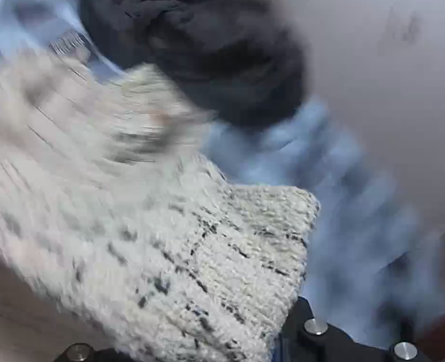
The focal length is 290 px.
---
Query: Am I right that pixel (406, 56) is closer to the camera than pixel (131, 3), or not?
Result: no
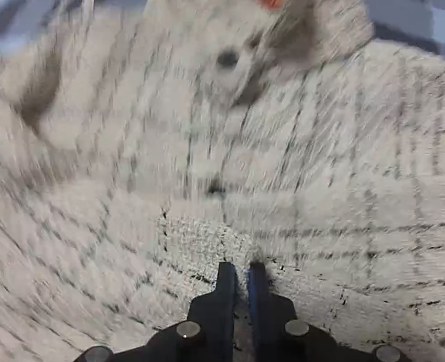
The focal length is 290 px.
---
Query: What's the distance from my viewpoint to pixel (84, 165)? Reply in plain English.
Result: Approximately 18.8cm.
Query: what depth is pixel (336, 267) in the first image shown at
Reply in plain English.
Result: It's roughly 65.6cm from the lens.
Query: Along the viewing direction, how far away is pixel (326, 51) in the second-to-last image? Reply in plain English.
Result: Roughly 168.9cm.
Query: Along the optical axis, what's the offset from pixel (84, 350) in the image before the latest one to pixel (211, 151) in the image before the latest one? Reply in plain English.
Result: Roughly 49.7cm farther from the camera.
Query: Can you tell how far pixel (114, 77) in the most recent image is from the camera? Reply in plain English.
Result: That's 20.1cm.
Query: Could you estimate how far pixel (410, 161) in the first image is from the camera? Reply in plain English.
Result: It's 182.0cm away.
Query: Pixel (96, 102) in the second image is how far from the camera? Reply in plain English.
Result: That's 19.9cm.
